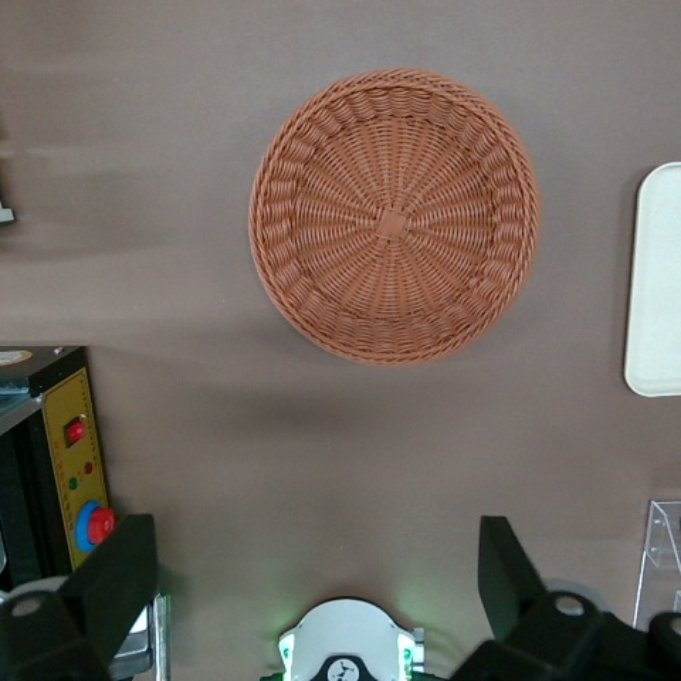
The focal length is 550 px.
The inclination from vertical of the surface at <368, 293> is 90 degrees.
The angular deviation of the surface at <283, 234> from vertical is 39 degrees.
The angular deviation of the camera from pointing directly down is 16 degrees.
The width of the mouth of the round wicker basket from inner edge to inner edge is 276 millimeters.
